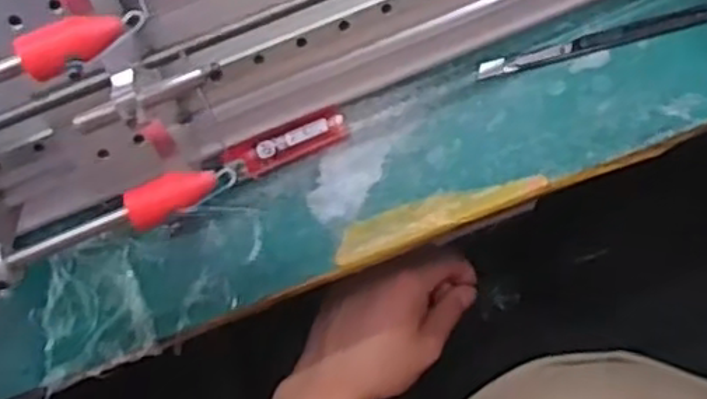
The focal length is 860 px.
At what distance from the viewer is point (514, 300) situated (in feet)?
2.46

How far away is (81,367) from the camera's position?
0.53 metres

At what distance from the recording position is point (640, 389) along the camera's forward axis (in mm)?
492

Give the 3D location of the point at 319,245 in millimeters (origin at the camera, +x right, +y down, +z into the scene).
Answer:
(-18, 27, 522)

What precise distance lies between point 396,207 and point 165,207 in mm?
154

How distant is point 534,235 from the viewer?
2.454 feet

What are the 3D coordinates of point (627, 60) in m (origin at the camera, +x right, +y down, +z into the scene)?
(0.172, -0.086, 0.515)

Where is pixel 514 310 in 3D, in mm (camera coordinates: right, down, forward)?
(145, 98, 750)

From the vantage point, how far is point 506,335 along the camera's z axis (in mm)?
749

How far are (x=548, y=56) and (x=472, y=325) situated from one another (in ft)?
1.01

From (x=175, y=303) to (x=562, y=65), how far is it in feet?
0.90

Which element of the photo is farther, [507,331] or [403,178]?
[507,331]

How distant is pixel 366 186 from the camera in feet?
1.73

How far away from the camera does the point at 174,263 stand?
53.5 cm

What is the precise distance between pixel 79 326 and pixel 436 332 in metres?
0.23

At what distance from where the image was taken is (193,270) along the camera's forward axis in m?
0.53

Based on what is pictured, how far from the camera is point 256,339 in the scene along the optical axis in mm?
1062

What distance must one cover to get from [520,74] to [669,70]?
0.09 meters

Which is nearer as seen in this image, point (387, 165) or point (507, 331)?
point (387, 165)

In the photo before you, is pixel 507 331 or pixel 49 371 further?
pixel 507 331

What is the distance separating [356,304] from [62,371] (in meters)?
0.19
